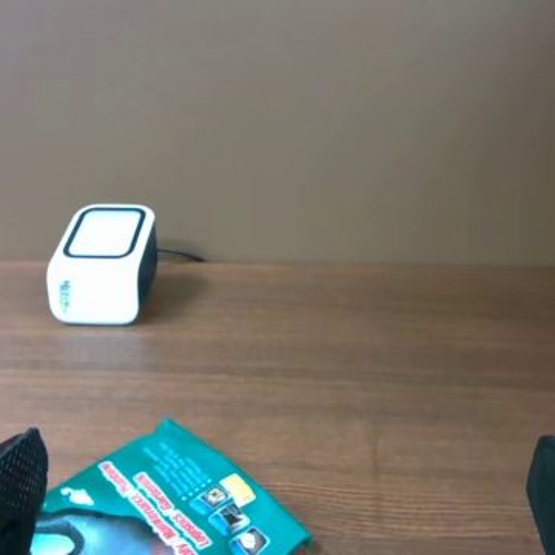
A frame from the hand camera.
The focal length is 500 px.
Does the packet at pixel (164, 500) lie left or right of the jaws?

Left

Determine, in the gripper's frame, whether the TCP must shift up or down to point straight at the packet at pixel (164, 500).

Down

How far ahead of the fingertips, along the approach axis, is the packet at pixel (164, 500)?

132 mm

